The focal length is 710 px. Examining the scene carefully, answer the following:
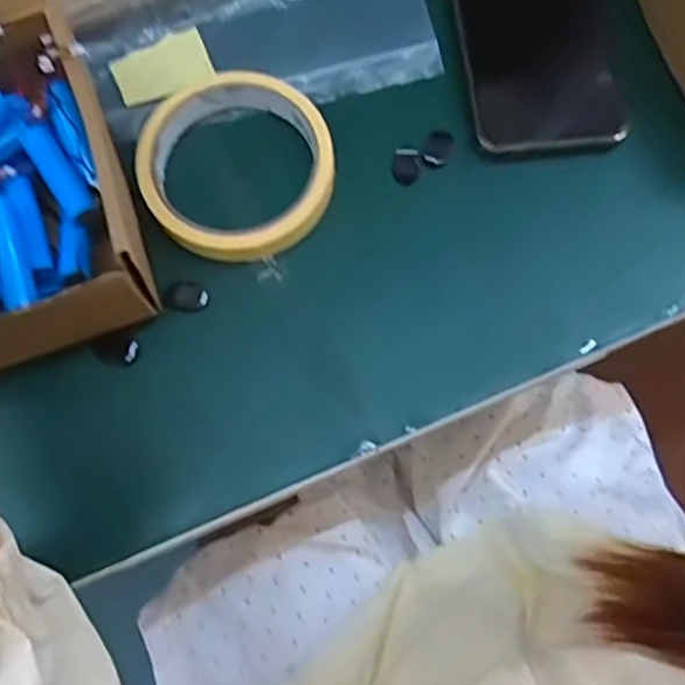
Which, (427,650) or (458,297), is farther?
(427,650)

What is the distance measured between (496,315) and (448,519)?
6.94 inches

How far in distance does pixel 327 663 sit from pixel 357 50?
0.34m

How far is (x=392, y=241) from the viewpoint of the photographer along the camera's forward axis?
0.35 meters

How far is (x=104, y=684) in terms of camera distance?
271mm

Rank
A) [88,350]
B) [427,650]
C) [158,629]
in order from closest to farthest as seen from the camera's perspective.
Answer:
[88,350] < [427,650] < [158,629]

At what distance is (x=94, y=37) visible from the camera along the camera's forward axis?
37.2 cm

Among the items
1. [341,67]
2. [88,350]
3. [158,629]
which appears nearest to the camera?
[88,350]

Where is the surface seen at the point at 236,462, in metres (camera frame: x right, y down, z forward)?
(-0.052, 0.059, 0.351)

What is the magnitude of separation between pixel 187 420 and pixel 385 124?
0.18m

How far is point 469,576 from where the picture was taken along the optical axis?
0.43 m

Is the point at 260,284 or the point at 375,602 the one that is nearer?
the point at 260,284

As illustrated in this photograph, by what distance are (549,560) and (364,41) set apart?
0.32 meters

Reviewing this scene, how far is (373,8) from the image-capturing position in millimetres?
385

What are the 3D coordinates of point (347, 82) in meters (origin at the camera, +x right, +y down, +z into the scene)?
(0.003, -0.137, 0.372)

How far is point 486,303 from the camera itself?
1.136 ft

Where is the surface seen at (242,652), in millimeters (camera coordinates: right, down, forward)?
(-60, 186, 428)

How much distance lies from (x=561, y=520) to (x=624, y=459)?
2.91 inches

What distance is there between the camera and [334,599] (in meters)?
0.43

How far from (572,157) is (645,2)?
10.6 centimetres

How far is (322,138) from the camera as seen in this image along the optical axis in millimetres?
346

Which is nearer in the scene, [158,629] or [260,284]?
[260,284]

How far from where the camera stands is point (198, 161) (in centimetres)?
36.2
